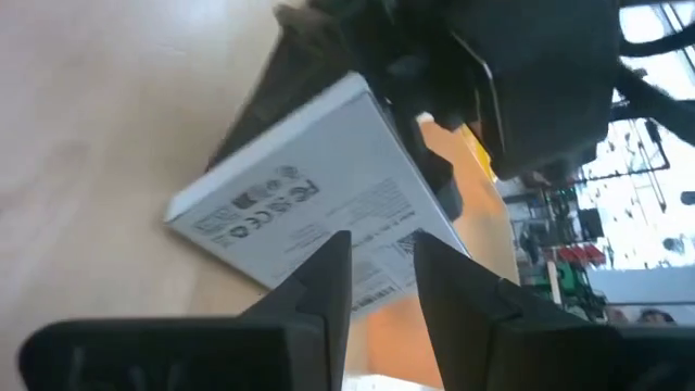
- lateral offset of the white printed box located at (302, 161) from the gripper fingers? Answer in a sentence.
- The TCP must translate sideways to align with the white printed box, by 25mm to the left.
- What's the end-effector-frame vertical offset between the gripper's line and the white printed box? Answer in a sentence.
- To bring the jaws onto the white printed box vertically in the wrist view, the gripper should travel 24mm up.
